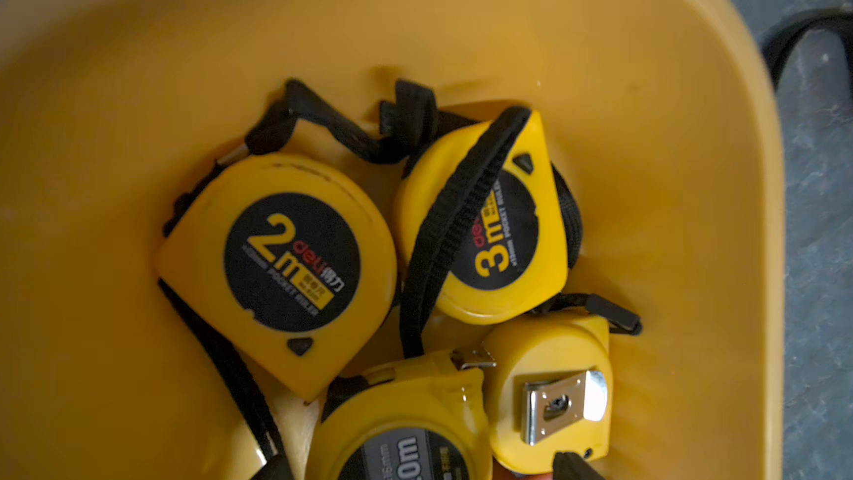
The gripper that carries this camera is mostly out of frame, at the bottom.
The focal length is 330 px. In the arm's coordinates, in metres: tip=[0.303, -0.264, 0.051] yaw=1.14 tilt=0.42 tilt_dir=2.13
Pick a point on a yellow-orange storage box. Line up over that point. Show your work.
Yellow-orange storage box: pixel (93, 205)
Where the gripper would land: (418, 473)
Gap right in the image ≈ -0.069 m
Gap up in the image ≈ 0.069 m
Image right, in the arm's axes = (cos(yaw), sin(yaw)) = (cos(1.14), sin(1.14)) = (0.418, 0.909)
Image up, in the arm's axes = (-sin(yaw), cos(yaw)) = (-0.909, 0.418)
Move = gap right * image right + gap up * image up = -0.069 * (0.418, 0.909) + 0.069 * (-0.909, 0.418) = (-0.092, -0.034) m
Target = tip + move = (0.303, -0.264) + (-0.092, -0.034) = (0.211, -0.298) m
Length of the move = sqrt((-0.092)^2 + (-0.034)^2) = 0.098 m
Lined up before moving (within 0.02 m)? 0.098 >= 0.02, so no
